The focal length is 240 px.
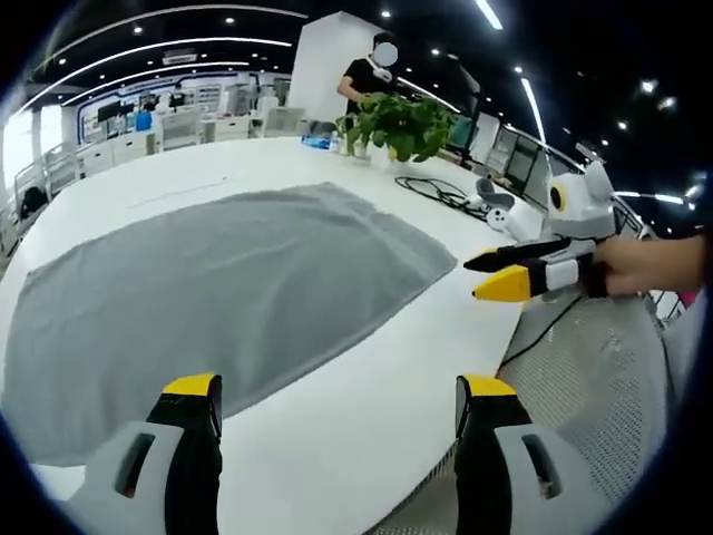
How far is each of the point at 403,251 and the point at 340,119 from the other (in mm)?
652

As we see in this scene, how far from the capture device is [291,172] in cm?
55.1

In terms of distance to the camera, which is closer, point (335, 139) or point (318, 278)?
point (318, 278)

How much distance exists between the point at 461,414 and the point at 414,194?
1.969 ft

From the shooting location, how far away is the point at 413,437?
142mm

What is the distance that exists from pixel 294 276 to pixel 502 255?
0.24 meters

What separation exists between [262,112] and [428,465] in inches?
127.12

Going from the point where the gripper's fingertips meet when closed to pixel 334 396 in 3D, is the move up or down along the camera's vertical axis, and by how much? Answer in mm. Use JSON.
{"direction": "down", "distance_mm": 44}

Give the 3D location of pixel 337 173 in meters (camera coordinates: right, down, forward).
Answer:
(-0.031, -0.267, 0.609)

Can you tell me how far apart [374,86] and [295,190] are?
1.45m

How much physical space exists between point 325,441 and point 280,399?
0.04 metres

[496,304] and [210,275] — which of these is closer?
[210,275]

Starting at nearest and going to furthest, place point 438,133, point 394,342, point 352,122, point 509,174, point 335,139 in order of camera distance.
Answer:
1. point 394,342
2. point 438,133
3. point 352,122
4. point 335,139
5. point 509,174

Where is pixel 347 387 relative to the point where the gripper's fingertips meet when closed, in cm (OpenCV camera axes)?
(0.2, 4.0, 4.5)

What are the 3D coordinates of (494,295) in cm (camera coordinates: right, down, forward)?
(11.8, 2.0, 16.4)

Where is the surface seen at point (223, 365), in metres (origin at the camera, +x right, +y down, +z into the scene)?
(-0.098, 0.074, 0.156)

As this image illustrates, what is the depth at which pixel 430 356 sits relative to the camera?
0.21 m

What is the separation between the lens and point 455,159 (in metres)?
1.91

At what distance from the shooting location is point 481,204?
24.16 inches

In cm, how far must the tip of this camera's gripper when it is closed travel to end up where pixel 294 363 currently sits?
6.8

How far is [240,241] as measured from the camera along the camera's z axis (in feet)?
0.94

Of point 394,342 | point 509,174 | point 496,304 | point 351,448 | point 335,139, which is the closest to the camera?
point 351,448

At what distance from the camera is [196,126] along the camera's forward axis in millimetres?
1823

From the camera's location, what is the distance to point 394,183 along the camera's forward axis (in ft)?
2.10

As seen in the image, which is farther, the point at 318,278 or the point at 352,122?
the point at 352,122

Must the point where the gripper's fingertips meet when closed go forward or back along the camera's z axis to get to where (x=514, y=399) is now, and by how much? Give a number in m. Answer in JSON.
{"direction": "back", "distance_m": 0.053}

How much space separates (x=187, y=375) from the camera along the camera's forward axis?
139 mm
